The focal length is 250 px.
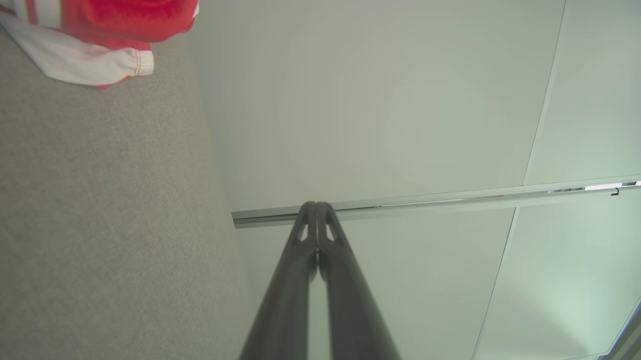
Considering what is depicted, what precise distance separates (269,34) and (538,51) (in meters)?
0.540

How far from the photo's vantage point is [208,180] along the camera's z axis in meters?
0.362

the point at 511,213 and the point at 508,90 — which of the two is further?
the point at 511,213

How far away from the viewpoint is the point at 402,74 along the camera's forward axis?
49.9cm

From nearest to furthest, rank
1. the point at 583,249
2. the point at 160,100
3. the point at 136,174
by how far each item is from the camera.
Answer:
the point at 136,174
the point at 160,100
the point at 583,249

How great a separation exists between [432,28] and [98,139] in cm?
55.2

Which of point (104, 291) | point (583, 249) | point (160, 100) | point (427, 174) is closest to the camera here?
point (104, 291)

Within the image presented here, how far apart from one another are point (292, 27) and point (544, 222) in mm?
805

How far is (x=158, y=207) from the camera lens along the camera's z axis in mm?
237

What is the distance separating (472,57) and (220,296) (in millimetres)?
624

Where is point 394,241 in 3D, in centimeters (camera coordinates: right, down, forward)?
(21.3, 19.4, 70.3)

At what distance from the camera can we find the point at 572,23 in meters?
0.469

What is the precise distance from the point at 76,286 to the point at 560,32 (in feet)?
2.602

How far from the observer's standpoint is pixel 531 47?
0.476 meters

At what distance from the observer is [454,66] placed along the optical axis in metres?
0.494

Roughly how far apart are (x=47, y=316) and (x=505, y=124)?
0.712 meters

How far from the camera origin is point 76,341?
5.72 inches

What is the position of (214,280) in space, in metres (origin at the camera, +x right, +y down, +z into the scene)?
(-0.145, 0.149, 0.341)

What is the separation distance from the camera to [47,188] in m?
0.139

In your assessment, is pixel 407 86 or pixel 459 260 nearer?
pixel 407 86

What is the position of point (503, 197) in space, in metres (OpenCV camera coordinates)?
(0.461, 0.061, 0.613)

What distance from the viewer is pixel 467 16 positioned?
479mm

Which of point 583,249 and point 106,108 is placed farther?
point 583,249
